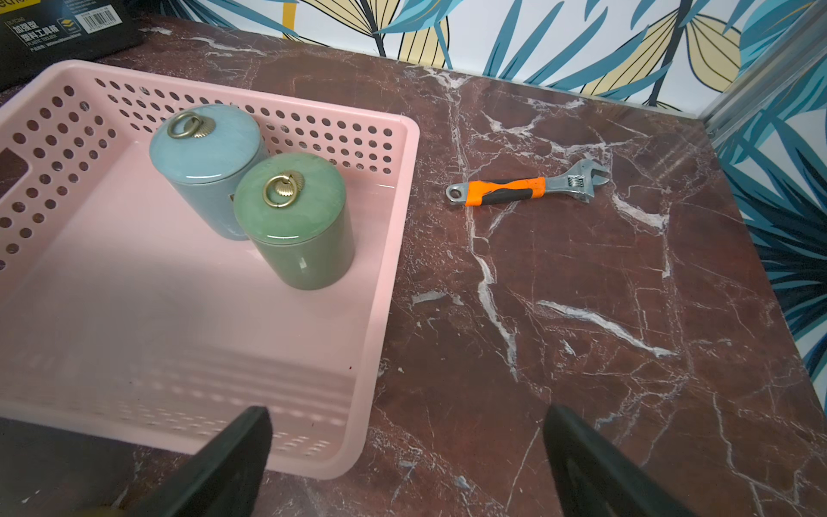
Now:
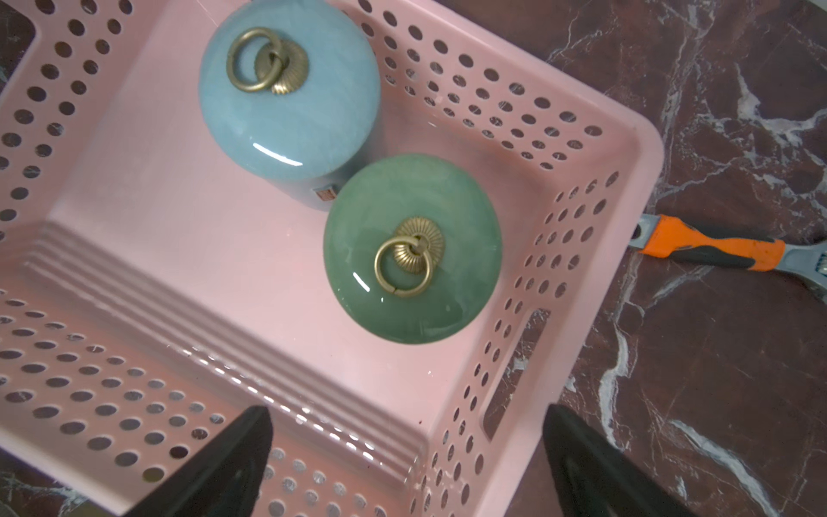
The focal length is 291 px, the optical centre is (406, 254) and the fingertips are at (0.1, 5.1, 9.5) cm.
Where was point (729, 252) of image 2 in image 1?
[515, 188]
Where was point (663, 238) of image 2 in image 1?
[474, 192]
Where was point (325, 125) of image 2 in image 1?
[227, 147]
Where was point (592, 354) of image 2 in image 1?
[465, 276]
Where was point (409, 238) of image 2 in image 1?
[281, 175]
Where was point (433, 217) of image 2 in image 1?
[295, 170]
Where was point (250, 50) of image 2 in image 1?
[181, 122]
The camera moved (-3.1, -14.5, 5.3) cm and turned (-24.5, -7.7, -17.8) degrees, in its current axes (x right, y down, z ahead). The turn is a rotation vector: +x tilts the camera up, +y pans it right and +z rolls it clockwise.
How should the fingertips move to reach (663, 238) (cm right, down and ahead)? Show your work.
Match in image 1: (474, 192)
Lens distortion: small
Without the rotation = (474, 192) rotated by (24.5, 7.7, 17.8) degrees = (578, 73)
Disparity in y = 73 - 238 = -165 px
Pixels from centre = 73 - 254 = -181 px
Depth = (focal length * move down - pixels from centre * move ahead) / disparity = (291 * (-14.5) - (-181) * 5.3) / (-165) = (-4219.5 - (-959.3)) / (-165) = -3260.2 / (-165) = 19.8 cm
Right of the camera = (x - centre x) * depth / focal length = (663 - 406) * 19.8 / 291 = 17.5 cm
Down from the camera = (y - centre y) * depth / focal length = (238 - 254) * 19.8 / 291 = -1.1 cm
From the fingertips = (right, down, depth) - fingertips = (17.5, -1.1, 19.8) - (0.1, 5.1, 9.5) = (17.4, -6.2, 10.3) cm
Between the fingers? no
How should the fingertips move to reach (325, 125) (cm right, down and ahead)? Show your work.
Match in image 1: (227, 147)
Lens distortion: small
Without the rotation = (227, 147) rotated by (24.5, 7.7, 17.8) degrees = (298, -81)
Disparity in y = -81 - 125 = -206 px
Pixels from centre = -81 - 254 = -335 px
Depth = (focal length * move down - pixels from centre * move ahead) / disparity = (291 * (-14.5) - (-335) * 5.3) / (-206) = (-4219.5 - (-1775.5)) / (-206) = -2444 / (-206) = 11.9 cm
Right of the camera ≈ -3.3 cm
Down from the camera ≈ -4.9 cm
From the fingertips = (right, down, depth) - fingertips = (-3.3, -4.9, 11.9) - (0.1, 5.1, 9.5) = (-3.4, -10.0, 2.4) cm
Between the fingers? no
